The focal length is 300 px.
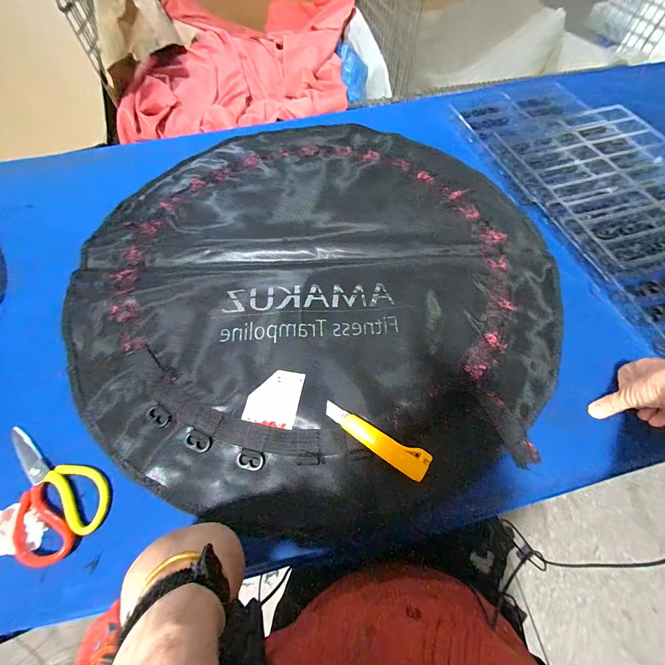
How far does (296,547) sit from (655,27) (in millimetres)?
2485

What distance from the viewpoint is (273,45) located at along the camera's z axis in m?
1.618

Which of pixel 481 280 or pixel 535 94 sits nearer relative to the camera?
pixel 481 280

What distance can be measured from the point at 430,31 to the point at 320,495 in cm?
263.8

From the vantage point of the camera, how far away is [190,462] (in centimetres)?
42.0

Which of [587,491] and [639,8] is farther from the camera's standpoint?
[639,8]

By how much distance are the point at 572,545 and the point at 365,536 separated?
3.256ft

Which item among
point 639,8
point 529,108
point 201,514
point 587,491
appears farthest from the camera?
point 639,8

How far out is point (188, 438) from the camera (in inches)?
17.24

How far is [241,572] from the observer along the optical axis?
303 millimetres

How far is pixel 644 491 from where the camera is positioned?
97.4cm

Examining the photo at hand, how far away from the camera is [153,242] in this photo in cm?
60.5

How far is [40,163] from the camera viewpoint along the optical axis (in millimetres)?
797

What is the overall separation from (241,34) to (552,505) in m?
2.643

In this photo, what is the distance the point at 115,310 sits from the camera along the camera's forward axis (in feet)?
1.740

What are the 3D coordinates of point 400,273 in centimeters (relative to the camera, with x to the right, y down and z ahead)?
(13.1, -11.4, 56.8)

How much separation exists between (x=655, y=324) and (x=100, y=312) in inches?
37.32

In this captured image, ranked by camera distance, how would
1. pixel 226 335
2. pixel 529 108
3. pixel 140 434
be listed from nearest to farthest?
pixel 140 434, pixel 226 335, pixel 529 108

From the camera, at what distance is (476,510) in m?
0.411

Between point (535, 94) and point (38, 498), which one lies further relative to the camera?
point (535, 94)

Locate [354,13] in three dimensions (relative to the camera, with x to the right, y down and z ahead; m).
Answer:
(0.123, -1.754, 1.625)

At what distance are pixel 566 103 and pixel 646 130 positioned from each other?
212 millimetres

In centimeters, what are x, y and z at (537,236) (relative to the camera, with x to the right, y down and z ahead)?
(40.9, -19.1, 59.0)
